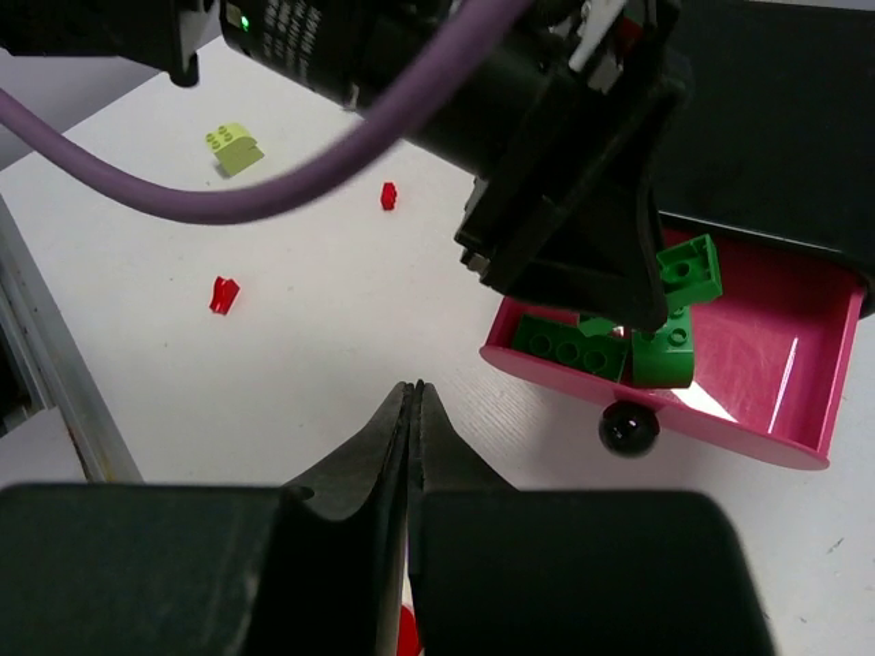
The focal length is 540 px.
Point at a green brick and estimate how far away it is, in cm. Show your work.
Position in the image: (548, 340)
Endpoints: (516, 333), (625, 361)
Size in the image = √((625 − 516)² + (361 − 333)²) = 113 px
Real size ≈ 6.2 cm
Depth = focal length × real size / size in the image = 540 × 6.2 / 113 = 29.6 cm
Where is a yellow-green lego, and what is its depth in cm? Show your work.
Position in the image: (233, 144)
Endpoints: (217, 157), (250, 136)
Size in the image = √((250 − 217)² + (157 − 136)²) = 39 px
Real size ≈ 4.4 cm
Depth = focal length × real size / size in the image = 540 × 4.4 / 39 = 60.9 cm
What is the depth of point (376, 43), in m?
0.167
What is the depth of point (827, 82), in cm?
30.4
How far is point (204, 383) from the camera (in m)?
0.495
